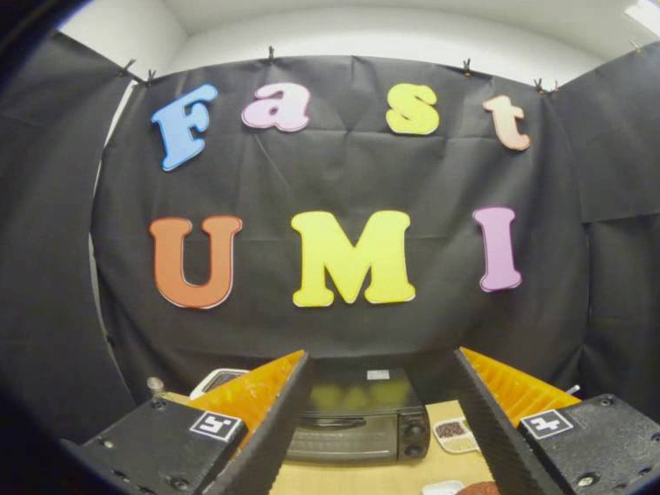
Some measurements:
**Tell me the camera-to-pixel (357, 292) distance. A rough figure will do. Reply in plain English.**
Pixel (357, 292) lies at roughly 0.78 meters from the camera.

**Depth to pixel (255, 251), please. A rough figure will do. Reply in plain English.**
Relative to the camera, pixel (255, 251) sits at a depth of 0.80 meters.

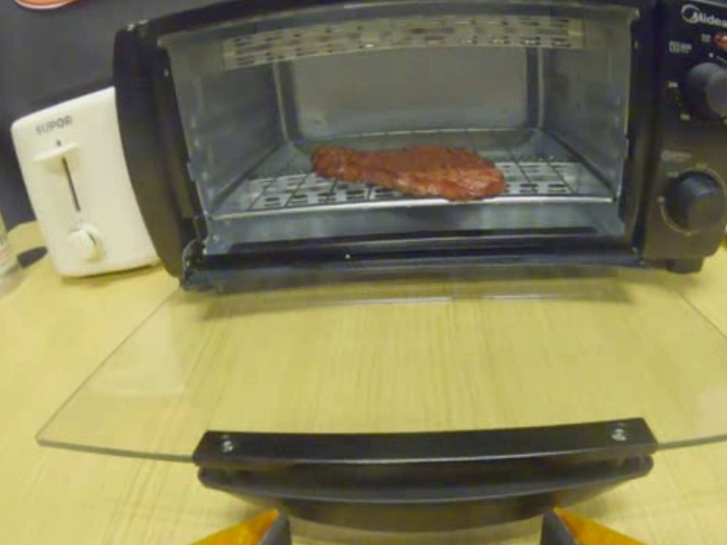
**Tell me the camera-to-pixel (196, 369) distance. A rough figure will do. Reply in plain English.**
Pixel (196, 369) lies at roughly 0.25 meters from the camera.

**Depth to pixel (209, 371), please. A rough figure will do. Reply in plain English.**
Relative to the camera, pixel (209, 371) sits at a depth of 0.24 meters.

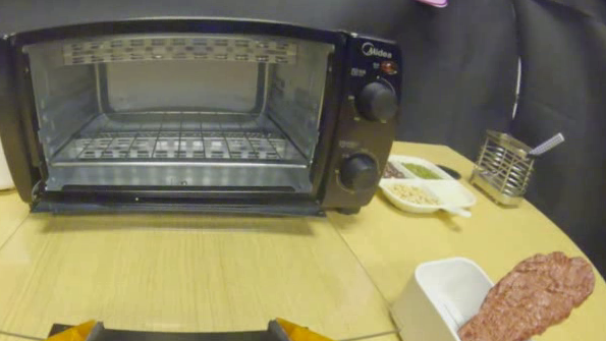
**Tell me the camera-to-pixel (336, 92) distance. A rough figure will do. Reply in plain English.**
Pixel (336, 92) lies at roughly 0.27 meters from the camera.

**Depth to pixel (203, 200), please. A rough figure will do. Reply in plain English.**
Relative to the camera, pixel (203, 200) sits at a depth of 0.28 meters.

